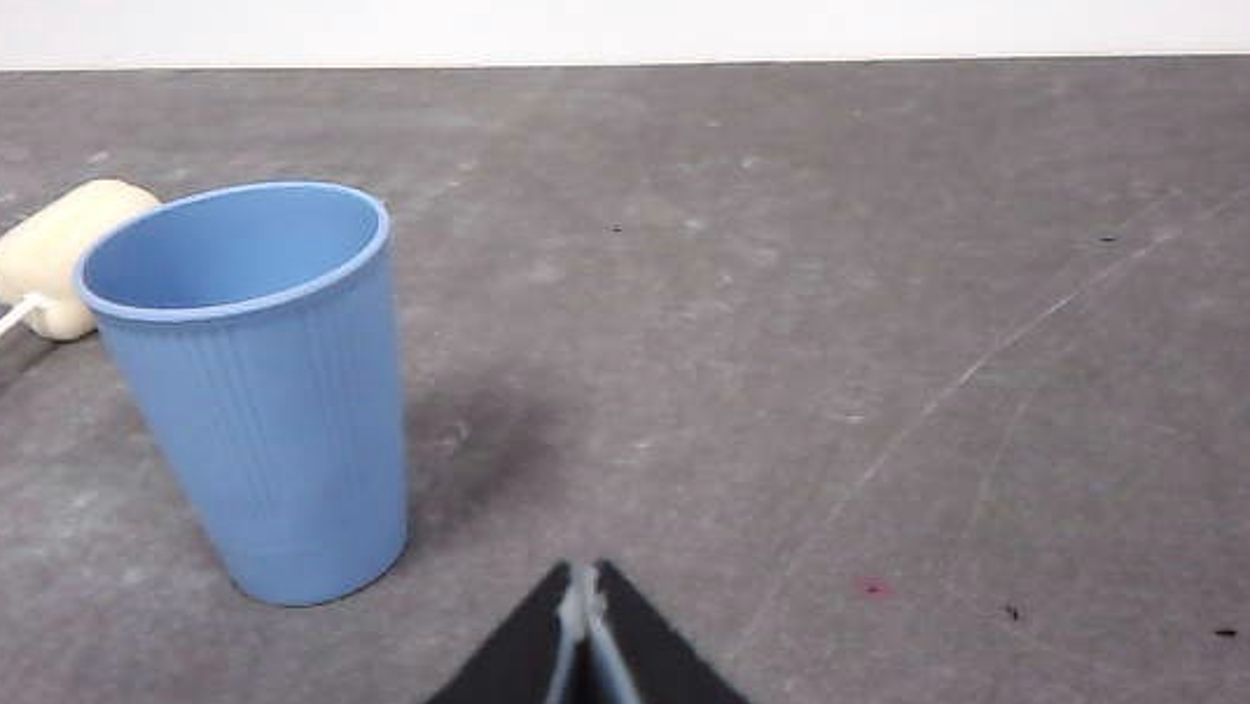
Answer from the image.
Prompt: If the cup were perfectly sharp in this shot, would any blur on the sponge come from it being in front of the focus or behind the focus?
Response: behind the focus

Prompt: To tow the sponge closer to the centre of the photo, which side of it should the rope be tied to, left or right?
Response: right

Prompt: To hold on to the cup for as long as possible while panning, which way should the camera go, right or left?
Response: left

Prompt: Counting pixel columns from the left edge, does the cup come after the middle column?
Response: no

